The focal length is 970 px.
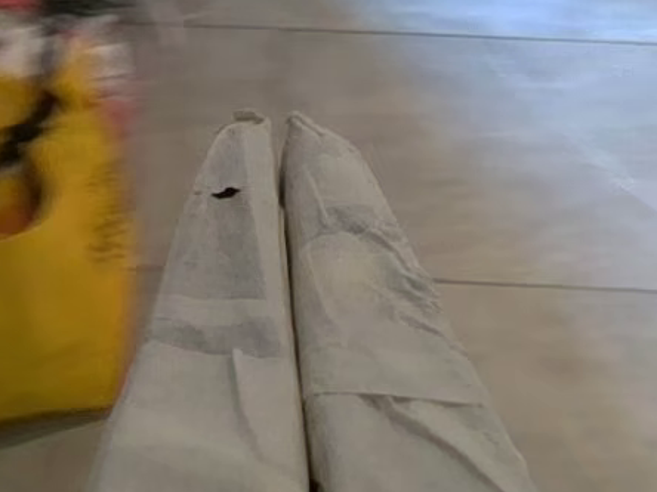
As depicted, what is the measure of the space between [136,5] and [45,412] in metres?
0.638

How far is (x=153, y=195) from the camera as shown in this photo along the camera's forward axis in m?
1.046

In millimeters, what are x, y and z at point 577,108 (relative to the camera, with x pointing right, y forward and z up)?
(298, 1218, 168)

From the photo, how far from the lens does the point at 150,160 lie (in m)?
1.085

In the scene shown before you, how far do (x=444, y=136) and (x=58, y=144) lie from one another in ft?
1.758

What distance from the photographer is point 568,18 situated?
4.415ft

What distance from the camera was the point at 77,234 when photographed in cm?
74.6

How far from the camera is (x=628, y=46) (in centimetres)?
131.2

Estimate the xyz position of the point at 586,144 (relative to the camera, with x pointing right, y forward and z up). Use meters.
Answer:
(0.297, 1.178, 0.120)

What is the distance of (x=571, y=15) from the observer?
4.435ft

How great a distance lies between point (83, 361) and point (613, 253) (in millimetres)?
580

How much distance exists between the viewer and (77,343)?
76.6cm

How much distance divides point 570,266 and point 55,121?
22.09 inches

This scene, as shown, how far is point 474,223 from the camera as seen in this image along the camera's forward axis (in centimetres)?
107.2

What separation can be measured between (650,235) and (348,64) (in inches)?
16.19

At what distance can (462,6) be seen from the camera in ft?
4.398

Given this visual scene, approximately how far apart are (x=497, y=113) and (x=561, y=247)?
0.215m

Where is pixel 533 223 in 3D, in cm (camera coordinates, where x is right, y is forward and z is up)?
(21.6, 108.2, 2.5)
